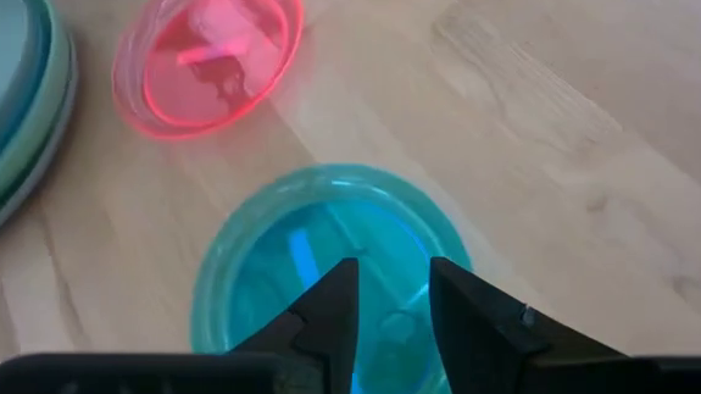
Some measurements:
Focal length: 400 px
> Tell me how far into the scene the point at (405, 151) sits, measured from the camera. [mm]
236 mm
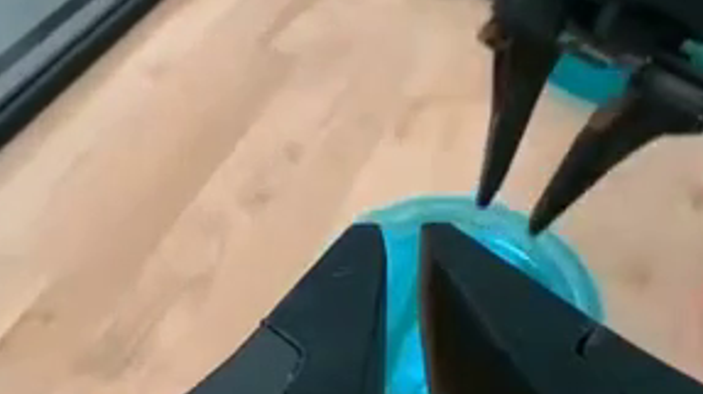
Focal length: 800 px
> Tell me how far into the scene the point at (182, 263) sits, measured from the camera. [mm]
484 mm
